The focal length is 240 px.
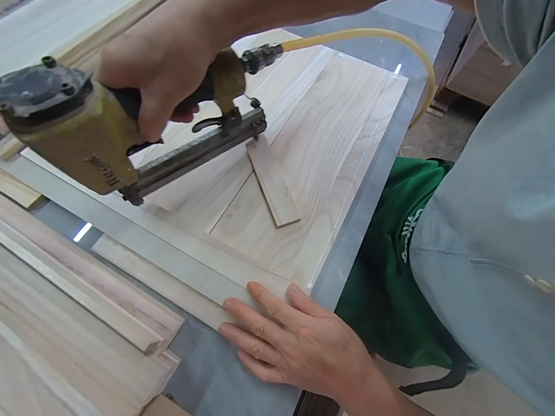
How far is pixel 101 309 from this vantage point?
0.849 ft

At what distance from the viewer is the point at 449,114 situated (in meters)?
1.275

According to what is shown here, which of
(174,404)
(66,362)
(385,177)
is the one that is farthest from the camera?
(385,177)

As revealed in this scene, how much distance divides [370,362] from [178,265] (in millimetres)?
237

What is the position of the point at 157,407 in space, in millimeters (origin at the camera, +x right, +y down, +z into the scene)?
(-127, 210, 251)

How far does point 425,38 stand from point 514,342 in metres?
0.587

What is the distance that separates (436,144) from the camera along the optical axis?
1220 millimetres

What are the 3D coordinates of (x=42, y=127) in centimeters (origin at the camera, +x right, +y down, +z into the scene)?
(-16.1, -5.5, 16.3)

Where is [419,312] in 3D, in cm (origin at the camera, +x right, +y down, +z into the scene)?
(21.2, 15.6, 35.6)

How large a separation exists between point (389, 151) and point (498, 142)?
18.0 centimetres

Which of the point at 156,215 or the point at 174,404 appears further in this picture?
the point at 156,215

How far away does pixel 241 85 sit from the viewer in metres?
0.250

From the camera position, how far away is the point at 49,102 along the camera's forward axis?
0.159m

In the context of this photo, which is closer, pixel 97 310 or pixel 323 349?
pixel 323 349

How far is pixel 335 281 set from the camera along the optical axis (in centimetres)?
31.0

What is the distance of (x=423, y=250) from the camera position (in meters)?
0.319

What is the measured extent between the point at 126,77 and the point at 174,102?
0.038m

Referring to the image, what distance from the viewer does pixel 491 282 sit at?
0.228 meters

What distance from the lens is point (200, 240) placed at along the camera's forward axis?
30.9 centimetres

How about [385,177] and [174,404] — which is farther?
[385,177]

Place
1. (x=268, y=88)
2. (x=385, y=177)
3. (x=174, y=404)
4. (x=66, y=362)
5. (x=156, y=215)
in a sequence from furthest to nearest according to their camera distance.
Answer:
(x=268, y=88), (x=385, y=177), (x=156, y=215), (x=174, y=404), (x=66, y=362)

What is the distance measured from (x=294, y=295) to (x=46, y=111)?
0.872 feet

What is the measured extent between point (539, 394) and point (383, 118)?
0.379 m
